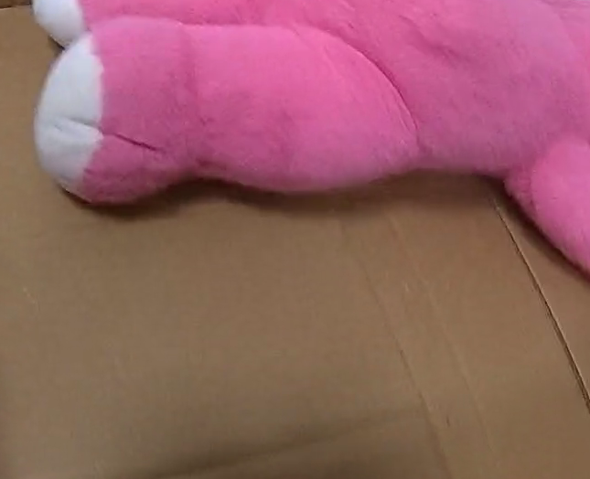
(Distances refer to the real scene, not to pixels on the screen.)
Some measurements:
The distance separating the spot at x=524, y=469 and the spot at x=219, y=409 is roughly 12.3 cm.
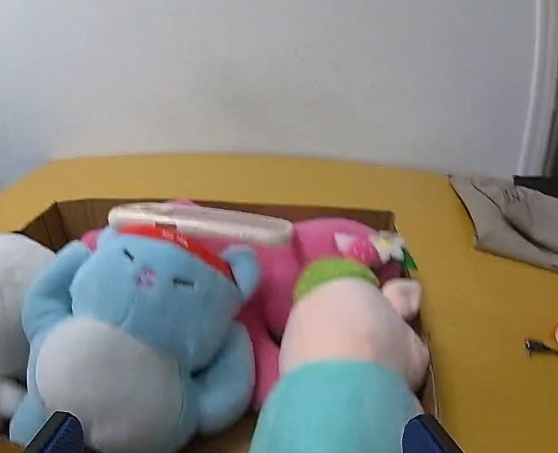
The distance separating the spot at x=284, y=318 and the spot at x=254, y=452 is roughly 13.2 cm.
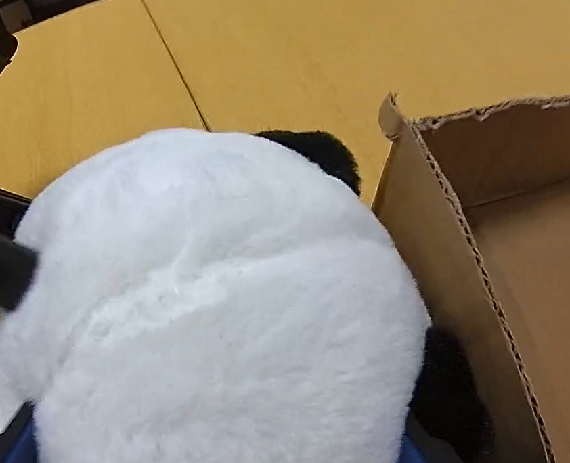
The distance separating the spot at x=223, y=92 and the spot at x=57, y=394 is roughly 21.9 cm.
